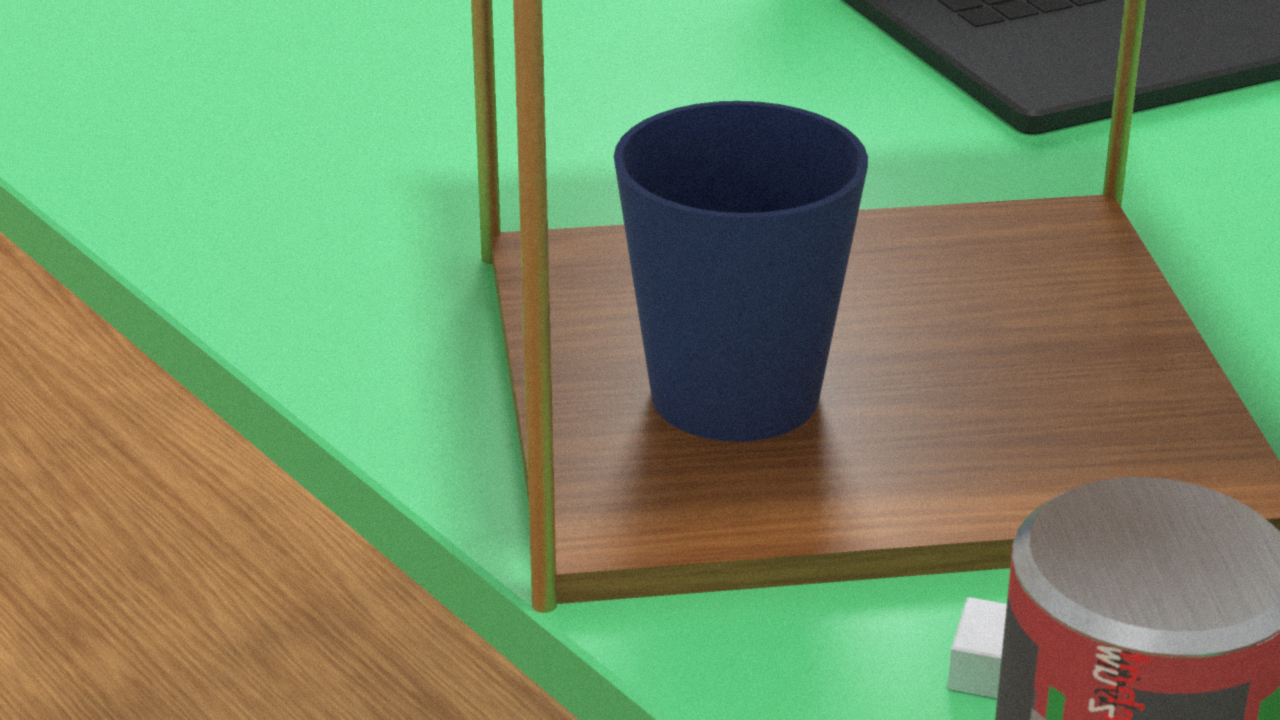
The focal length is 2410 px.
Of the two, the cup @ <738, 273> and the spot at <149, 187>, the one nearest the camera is the cup @ <738, 273>.
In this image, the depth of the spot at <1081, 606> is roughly 59 centimetres.
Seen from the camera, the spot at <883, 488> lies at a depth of 81 centimetres.
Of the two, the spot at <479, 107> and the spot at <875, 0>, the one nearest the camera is the spot at <479, 107>.
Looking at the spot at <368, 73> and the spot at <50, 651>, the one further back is the spot at <50, 651>.
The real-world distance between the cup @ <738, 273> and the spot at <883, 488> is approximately 9 centimetres.
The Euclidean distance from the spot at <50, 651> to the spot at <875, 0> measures 109 centimetres.
